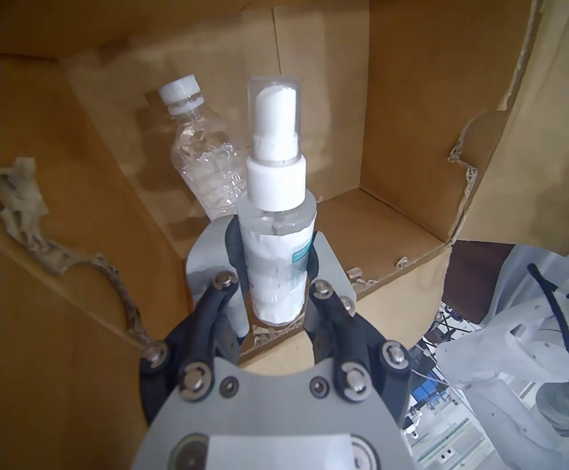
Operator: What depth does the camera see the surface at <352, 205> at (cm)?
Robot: about 30.1 centimetres
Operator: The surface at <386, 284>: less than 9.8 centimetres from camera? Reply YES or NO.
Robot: NO
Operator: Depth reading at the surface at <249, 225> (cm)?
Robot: about 9.9 centimetres
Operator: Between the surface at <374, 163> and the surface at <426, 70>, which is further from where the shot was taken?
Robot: the surface at <374, 163>
